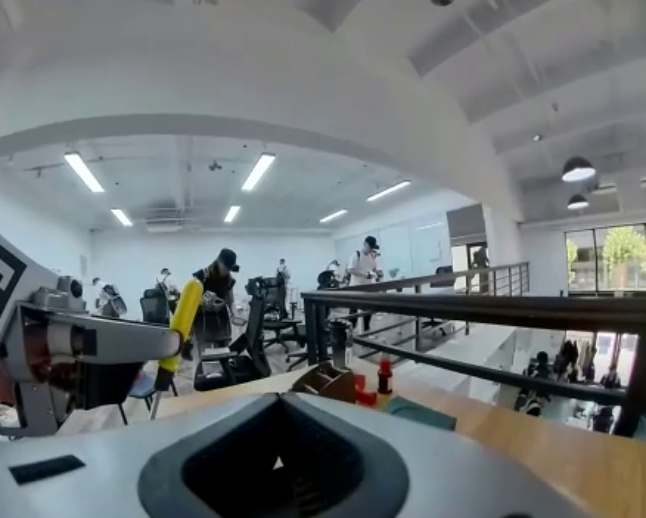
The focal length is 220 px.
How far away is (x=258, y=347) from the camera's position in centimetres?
151.6

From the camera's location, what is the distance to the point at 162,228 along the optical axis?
505.0 cm

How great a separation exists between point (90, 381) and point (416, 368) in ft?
8.72

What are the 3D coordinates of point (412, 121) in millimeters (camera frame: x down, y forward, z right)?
(-1609, 2437, 1084)

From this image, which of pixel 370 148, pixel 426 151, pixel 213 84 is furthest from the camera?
pixel 426 151

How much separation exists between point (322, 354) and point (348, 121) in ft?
6.17

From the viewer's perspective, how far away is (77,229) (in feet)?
12.15

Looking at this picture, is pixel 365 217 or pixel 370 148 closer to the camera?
pixel 370 148

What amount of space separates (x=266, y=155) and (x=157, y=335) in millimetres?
3304

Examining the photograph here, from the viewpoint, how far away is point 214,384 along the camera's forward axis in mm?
1283

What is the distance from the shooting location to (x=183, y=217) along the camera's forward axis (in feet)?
17.61

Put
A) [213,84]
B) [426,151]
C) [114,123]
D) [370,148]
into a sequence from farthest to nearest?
1. [426,151]
2. [370,148]
3. [213,84]
4. [114,123]

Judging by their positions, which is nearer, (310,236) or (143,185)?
(143,185)

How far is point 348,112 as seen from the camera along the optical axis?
1.85m

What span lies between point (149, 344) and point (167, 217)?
6.61 meters

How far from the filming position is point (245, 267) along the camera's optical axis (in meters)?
5.80

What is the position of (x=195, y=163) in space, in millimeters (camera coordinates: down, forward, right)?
(-1970, 3793, -2421)

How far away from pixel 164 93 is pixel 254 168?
2311mm

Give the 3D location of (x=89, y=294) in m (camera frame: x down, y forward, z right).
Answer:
(0.763, 3.799, -6.026)

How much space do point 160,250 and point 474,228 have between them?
784.5cm

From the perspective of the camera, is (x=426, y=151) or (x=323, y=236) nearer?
(x=426, y=151)

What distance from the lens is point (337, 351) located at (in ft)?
2.58

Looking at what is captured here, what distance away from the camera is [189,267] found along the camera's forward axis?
5.30 m
